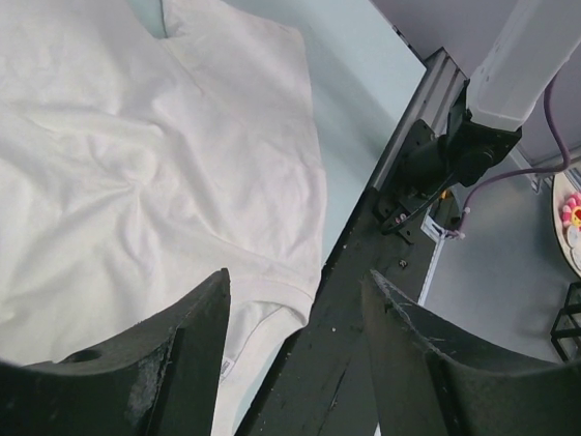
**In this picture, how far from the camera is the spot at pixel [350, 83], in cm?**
53.9

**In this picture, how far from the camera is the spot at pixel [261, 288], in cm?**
35.8

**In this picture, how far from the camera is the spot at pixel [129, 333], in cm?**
9.0

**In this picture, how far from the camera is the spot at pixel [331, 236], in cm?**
43.3

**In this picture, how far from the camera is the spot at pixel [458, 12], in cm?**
66.1

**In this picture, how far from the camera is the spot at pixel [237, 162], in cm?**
39.3

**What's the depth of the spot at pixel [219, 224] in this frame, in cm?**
36.0

